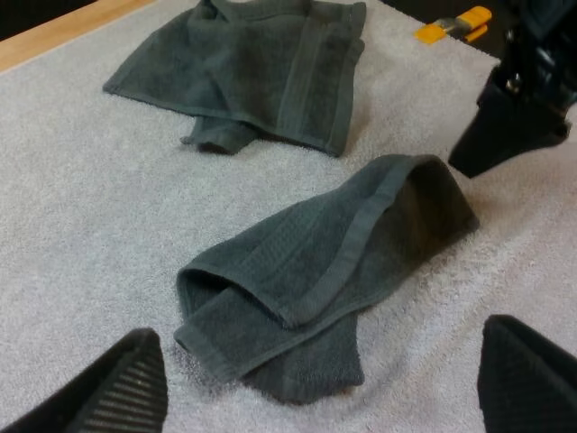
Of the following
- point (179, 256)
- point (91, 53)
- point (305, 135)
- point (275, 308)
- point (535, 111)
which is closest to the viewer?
point (535, 111)

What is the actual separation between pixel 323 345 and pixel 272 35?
326 mm

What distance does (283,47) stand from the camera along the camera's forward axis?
0.56 meters

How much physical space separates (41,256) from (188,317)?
13.8 centimetres

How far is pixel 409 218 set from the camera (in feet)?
1.48

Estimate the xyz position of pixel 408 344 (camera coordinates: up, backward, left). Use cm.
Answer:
(-8.7, -40.6, -8.0)

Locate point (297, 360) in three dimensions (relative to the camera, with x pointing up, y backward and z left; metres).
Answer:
(-0.095, -0.390, 0.001)

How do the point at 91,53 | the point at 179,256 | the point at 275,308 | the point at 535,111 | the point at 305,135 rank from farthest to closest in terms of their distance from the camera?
the point at 91,53 → the point at 305,135 → the point at 179,256 → the point at 275,308 → the point at 535,111

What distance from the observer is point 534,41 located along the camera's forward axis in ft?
1.02

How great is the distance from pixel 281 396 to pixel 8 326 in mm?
201

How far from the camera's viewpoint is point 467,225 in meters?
0.48

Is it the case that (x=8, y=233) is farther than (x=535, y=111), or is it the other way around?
(x=8, y=233)

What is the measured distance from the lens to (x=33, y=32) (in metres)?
0.63

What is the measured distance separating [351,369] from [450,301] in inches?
4.11

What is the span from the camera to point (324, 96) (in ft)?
1.80

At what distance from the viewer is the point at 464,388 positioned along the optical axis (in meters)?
0.39

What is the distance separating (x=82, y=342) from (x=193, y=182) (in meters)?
0.17

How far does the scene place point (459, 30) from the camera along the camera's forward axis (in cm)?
69.8

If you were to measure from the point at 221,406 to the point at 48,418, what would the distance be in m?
0.31

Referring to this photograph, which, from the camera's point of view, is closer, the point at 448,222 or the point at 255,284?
the point at 255,284

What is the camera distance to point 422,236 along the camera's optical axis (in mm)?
461

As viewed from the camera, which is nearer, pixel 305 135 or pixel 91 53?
pixel 305 135

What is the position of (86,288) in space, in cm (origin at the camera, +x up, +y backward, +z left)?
(-4.7, -41.8, 16.1)
